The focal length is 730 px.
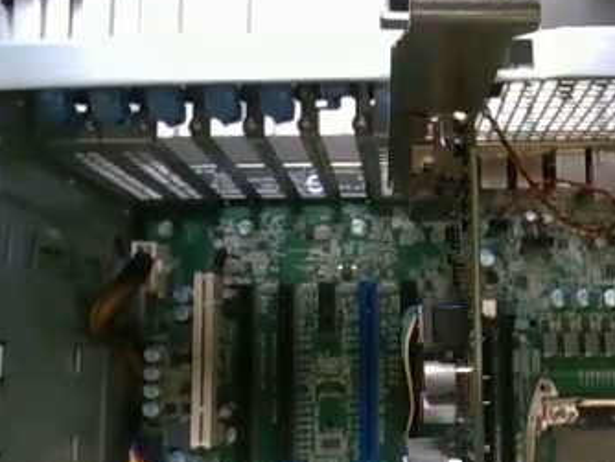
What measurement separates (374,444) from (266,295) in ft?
0.307

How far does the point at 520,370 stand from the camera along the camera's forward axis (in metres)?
0.353

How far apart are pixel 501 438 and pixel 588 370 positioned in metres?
0.056

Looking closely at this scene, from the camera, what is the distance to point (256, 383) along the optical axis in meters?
0.368

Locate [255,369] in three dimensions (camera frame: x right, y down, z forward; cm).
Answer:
(-2.6, 7.0, 36.8)

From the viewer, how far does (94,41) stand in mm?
244

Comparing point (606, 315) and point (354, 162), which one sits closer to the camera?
point (354, 162)

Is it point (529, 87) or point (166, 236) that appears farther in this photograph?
point (166, 236)

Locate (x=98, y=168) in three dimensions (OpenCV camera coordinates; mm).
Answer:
(-88, -26, 319)

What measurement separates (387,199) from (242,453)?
14.8cm

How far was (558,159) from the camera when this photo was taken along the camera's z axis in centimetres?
34.1

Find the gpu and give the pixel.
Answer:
[457, 57]

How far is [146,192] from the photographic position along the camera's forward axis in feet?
1.200

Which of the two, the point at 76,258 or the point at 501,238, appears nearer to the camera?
the point at 76,258

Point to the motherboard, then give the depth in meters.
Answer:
(315, 435), 0.361 meters

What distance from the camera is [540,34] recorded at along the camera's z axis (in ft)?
0.744

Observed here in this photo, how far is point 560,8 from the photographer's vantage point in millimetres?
400

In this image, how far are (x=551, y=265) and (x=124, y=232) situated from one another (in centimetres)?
21.9

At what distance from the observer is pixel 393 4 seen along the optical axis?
1.237 ft
